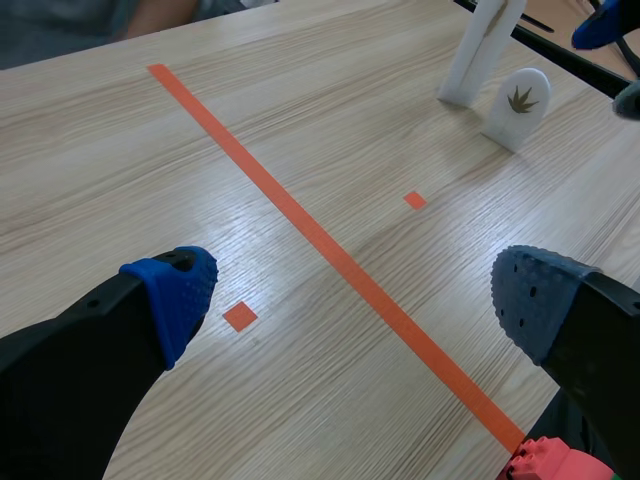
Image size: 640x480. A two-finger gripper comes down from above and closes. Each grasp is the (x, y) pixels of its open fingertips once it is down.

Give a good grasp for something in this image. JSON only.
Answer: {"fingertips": [[488, 78], [560, 118]]}

